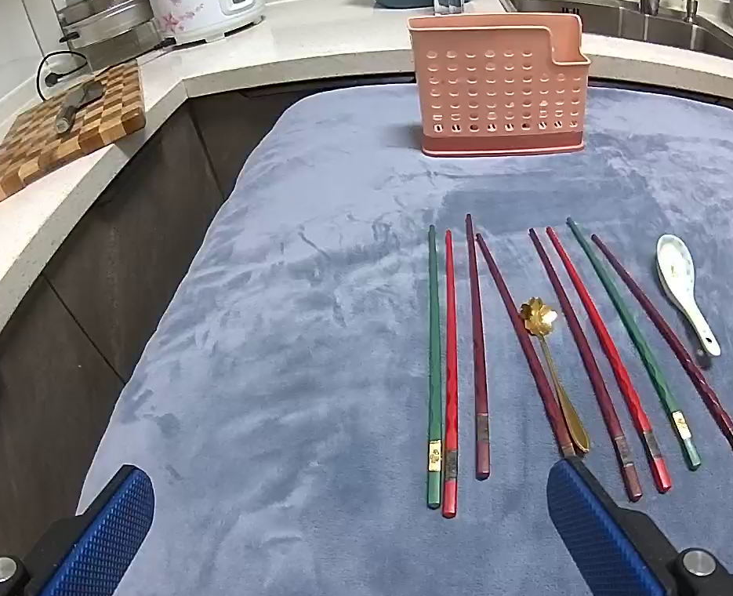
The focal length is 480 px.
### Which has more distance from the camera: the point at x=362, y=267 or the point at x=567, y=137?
the point at x=567, y=137

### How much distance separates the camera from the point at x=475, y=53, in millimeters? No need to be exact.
roughly 419 millimeters

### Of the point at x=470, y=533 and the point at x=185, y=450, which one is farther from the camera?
the point at x=185, y=450

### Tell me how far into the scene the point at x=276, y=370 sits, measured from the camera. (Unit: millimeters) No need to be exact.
roughly 325 millimeters

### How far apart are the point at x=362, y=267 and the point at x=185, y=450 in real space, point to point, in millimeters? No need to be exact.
roughly 198 millimeters

